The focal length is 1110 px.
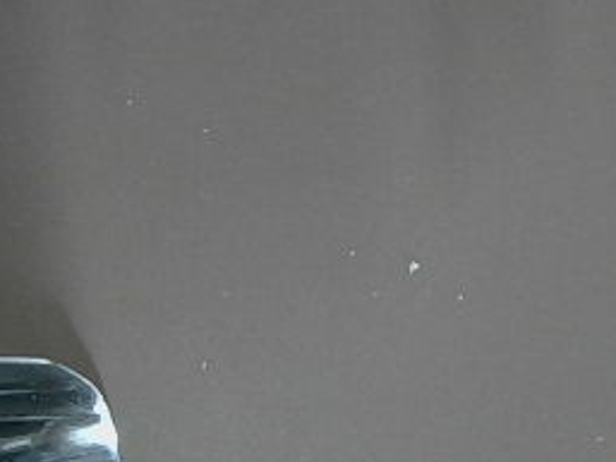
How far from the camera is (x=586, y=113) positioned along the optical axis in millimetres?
339

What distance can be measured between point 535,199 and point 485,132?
0.026 metres

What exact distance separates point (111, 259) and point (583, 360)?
0.486 feet

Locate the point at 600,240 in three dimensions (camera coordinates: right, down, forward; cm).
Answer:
(8.9, 0.3, 34.3)

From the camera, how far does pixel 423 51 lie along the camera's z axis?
1.097 ft

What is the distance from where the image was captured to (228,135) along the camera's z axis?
1.089 feet

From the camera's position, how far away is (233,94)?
331mm

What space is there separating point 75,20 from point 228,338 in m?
0.106

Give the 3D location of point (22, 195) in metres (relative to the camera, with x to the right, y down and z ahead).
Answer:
(-0.085, -0.011, 0.329)

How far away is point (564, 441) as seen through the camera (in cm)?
34.7

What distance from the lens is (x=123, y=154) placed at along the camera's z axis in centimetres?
33.0

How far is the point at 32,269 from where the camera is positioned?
0.331 meters

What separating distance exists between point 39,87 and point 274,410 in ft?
0.396

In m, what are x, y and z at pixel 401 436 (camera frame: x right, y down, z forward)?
(0.029, 0.064, 0.343)

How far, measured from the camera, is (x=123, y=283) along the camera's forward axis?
1.093ft

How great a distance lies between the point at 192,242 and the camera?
1.094ft

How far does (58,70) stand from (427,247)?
0.123 metres

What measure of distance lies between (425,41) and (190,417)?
0.134 m
